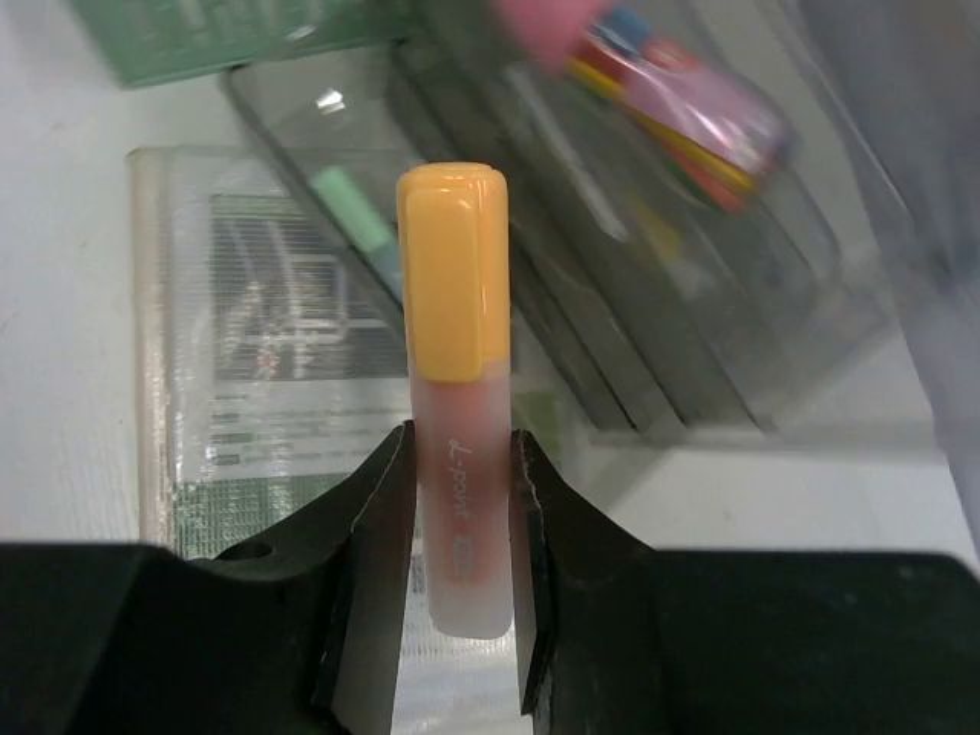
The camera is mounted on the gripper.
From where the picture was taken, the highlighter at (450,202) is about 4.7 inches away.
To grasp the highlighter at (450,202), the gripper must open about 0.9 inches.
